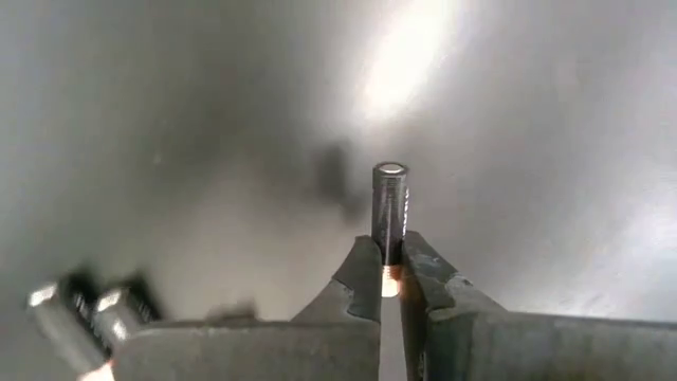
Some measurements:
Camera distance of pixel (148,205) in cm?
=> roughly 12.2 centimeters
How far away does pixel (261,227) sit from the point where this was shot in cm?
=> roughly 13.3 centimeters
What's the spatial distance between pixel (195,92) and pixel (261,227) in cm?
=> roughly 5.3 centimeters
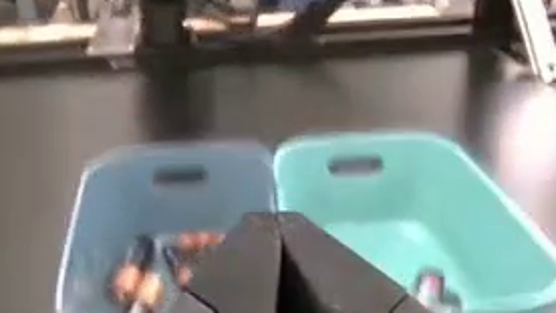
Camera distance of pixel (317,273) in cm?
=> roughly 8.1 centimeters
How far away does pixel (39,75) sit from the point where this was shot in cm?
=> roughly 71.4 centimeters
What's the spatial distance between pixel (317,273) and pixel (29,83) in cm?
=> roughly 68.5 centimeters
